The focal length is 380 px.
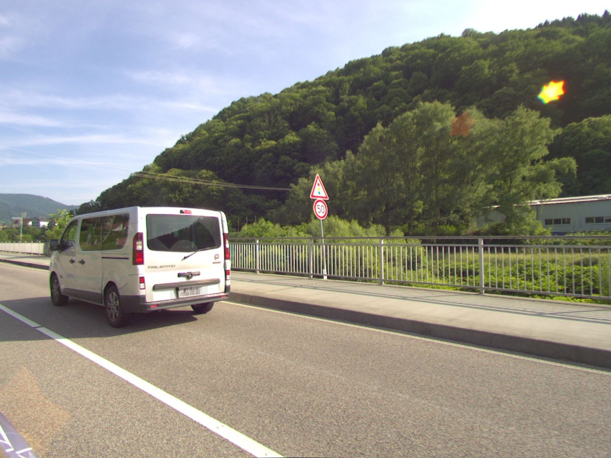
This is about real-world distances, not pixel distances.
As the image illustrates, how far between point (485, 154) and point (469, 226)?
1267 cm

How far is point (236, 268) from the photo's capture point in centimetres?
562

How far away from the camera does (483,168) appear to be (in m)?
66.3

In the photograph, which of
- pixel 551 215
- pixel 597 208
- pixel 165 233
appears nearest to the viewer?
pixel 165 233

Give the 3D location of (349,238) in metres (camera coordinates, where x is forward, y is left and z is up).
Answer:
(10.15, -1.17, -0.26)

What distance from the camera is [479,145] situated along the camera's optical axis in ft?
213

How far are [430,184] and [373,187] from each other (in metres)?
10.8

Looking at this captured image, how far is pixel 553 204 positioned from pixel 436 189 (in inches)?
811

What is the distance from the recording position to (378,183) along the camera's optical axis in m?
73.4

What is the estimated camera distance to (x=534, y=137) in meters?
60.3

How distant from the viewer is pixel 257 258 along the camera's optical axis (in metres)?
6.02

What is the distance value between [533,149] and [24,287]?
65.4 m

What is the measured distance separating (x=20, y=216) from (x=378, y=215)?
188 feet

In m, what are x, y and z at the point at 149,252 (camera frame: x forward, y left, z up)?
(5.35, 2.22, -0.33)

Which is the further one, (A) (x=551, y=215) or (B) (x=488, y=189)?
(A) (x=551, y=215)

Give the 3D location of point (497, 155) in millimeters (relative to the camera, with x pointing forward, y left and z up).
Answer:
(61452, -30380, 11396)

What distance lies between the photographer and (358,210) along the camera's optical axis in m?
74.8

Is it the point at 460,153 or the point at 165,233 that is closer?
the point at 165,233

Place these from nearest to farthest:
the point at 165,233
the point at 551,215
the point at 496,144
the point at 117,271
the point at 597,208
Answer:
the point at 165,233
the point at 117,271
the point at 496,144
the point at 597,208
the point at 551,215

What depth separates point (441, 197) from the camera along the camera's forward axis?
69687mm

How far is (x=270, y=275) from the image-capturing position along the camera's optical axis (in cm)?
618

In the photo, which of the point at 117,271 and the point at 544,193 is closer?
the point at 117,271

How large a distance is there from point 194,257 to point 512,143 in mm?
69247
